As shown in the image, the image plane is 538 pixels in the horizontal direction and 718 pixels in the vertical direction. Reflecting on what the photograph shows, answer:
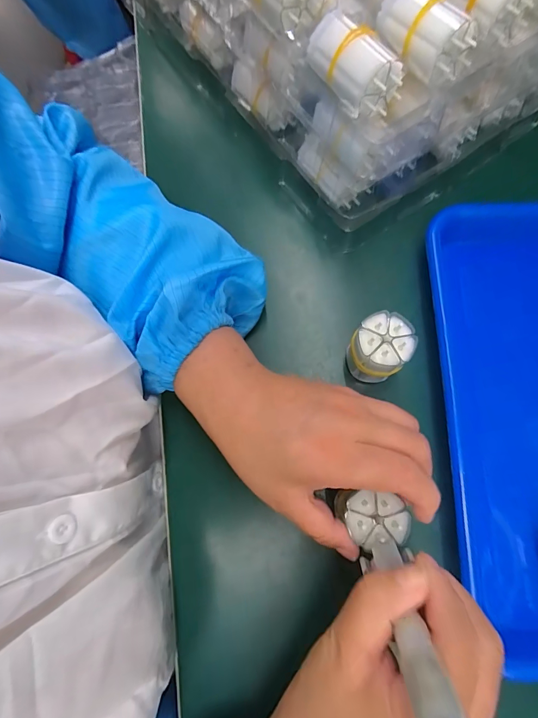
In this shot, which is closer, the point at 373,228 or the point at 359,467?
the point at 359,467

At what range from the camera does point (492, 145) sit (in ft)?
1.092

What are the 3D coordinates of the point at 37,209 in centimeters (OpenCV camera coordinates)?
(-13.6, -8.9, 23.1)

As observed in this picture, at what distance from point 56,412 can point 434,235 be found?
0.292 m

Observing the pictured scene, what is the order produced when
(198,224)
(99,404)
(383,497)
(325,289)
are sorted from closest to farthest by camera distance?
(99,404) → (383,497) → (198,224) → (325,289)

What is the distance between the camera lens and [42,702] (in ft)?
0.473

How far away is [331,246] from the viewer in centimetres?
32.5

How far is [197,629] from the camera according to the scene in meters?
0.286

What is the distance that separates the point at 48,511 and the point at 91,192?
200mm

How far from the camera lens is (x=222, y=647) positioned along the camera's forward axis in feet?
0.908

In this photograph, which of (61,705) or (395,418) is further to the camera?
(395,418)

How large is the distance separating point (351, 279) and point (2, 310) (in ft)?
0.807

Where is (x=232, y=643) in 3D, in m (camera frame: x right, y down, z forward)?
(-0.026, 0.214, 0.277)

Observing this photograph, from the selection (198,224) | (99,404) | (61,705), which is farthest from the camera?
(198,224)

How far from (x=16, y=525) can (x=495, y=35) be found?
0.397 metres

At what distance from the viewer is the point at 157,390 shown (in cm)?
26.1

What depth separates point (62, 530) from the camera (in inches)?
6.93

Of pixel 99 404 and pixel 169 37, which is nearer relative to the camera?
pixel 99 404

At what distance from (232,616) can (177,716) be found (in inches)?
2.56

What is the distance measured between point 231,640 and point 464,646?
0.190 meters

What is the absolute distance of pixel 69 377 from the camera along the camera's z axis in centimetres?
17.9

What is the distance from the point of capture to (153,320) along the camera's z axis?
23.1 cm

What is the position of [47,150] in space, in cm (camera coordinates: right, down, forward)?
(-13.5, -12.7, 23.8)
